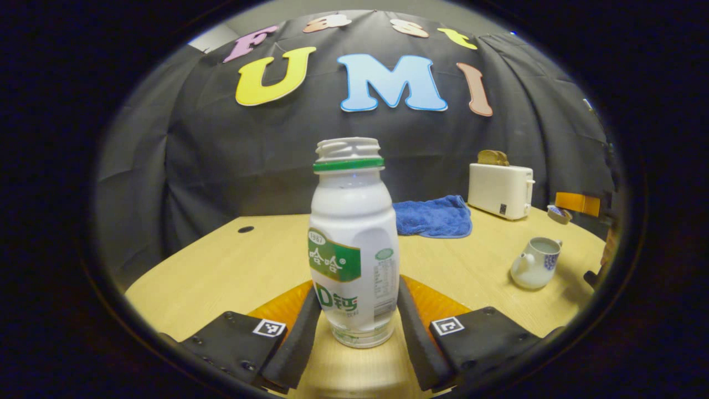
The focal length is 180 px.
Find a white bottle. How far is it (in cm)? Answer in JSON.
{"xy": [353, 239], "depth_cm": 8.1}
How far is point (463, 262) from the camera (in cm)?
25.1
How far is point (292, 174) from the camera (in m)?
0.568
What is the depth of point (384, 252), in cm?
8.9
